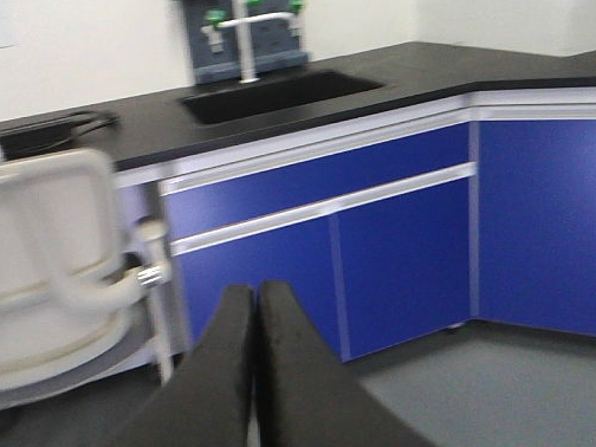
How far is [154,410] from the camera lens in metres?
0.075

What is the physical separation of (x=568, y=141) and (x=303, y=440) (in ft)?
4.898

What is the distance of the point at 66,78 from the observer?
176.1cm

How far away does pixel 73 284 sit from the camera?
98.8 cm

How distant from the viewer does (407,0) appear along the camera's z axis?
206.9 centimetres

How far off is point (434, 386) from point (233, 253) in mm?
647

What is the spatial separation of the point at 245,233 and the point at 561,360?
0.912 metres

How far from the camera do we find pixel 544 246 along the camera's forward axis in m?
1.547

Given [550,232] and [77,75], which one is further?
[77,75]

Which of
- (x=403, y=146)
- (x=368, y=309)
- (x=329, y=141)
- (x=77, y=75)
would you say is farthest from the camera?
(x=77, y=75)

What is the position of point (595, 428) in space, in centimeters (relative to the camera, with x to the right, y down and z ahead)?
(67.3, 46.3, 142.9)

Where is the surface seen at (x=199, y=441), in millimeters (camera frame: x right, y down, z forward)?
(-11, 24, 67)

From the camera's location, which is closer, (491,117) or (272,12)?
(491,117)

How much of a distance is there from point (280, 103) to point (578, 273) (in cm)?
96.9

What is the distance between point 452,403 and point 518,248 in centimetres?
43.1

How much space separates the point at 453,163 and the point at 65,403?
1.290 metres

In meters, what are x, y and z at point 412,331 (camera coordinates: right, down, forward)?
(0.328, 0.310, 1.753)

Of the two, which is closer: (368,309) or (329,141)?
(329,141)

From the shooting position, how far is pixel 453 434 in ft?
4.783

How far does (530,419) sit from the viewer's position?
1477 mm

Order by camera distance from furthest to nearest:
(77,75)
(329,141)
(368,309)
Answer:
(77,75), (368,309), (329,141)

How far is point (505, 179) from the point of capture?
1507mm

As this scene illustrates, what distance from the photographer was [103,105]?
179.5cm
